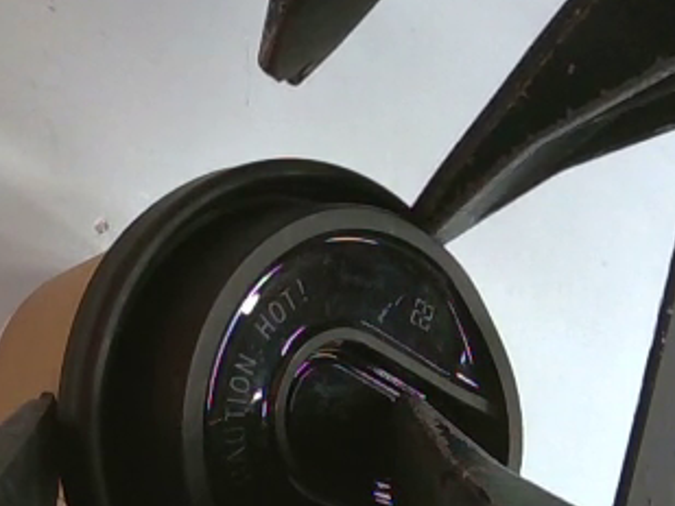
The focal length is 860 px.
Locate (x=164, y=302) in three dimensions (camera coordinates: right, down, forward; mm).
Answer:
(-27, 8, 131)

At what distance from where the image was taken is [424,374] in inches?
5.86

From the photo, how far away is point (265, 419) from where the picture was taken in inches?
5.09

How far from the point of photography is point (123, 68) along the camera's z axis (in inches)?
9.16

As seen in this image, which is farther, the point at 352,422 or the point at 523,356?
the point at 523,356

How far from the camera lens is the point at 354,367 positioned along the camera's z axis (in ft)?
0.469

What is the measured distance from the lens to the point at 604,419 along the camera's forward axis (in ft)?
1.167

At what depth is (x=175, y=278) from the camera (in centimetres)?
13.3

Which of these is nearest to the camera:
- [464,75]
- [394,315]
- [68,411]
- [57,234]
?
[68,411]

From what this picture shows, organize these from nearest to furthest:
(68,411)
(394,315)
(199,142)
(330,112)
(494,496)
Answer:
(494,496)
(68,411)
(394,315)
(199,142)
(330,112)

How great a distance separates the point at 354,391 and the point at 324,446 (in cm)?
1.1

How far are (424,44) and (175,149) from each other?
111mm

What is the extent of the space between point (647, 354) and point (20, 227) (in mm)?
277

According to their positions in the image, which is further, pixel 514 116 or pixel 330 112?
pixel 330 112

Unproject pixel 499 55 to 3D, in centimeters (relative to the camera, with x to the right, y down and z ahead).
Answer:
(5.9, -7.3, 33.6)

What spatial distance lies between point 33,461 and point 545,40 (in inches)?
3.65

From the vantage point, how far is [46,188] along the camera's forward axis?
8.45 inches

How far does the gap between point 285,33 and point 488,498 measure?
9.5 centimetres

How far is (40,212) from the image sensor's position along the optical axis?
213mm

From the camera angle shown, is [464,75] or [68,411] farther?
[464,75]

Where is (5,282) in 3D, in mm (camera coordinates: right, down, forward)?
(-83, 7, 204)

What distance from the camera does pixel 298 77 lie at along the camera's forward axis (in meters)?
0.177

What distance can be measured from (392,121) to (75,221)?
0.121 meters
